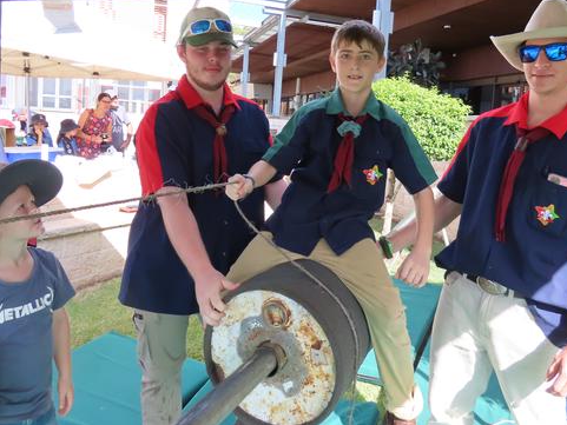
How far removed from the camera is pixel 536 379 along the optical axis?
2061 mm

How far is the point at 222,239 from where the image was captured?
2.11 meters

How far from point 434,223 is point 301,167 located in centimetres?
63

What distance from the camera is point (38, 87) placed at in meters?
26.7

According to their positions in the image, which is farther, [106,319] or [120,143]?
[120,143]

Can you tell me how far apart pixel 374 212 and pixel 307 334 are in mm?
721

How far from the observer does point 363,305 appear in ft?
6.00

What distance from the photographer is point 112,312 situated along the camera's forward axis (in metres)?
5.19

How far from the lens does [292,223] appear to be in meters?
1.90

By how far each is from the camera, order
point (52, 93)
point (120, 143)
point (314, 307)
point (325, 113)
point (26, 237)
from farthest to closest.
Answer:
1. point (52, 93)
2. point (120, 143)
3. point (325, 113)
4. point (26, 237)
5. point (314, 307)

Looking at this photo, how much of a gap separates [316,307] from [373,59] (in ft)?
3.36

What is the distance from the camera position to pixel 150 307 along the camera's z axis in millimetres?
2081

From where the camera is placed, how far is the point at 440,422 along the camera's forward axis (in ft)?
7.73

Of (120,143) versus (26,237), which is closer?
(26,237)

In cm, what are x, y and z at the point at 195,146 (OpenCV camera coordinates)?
(-33, -25, 201)

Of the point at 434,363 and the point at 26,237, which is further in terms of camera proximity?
the point at 434,363

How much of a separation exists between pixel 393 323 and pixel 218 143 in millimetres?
921

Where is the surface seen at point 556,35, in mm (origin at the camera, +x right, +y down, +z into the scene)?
(1014, -656, 1970)

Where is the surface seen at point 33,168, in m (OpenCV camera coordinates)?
(-0.81, -0.14, 1.73)

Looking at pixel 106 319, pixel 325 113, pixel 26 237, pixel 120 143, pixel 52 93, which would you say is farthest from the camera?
pixel 52 93

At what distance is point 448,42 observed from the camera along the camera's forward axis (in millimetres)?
13899

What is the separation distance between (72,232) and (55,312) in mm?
3786

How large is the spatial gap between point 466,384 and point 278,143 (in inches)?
52.3
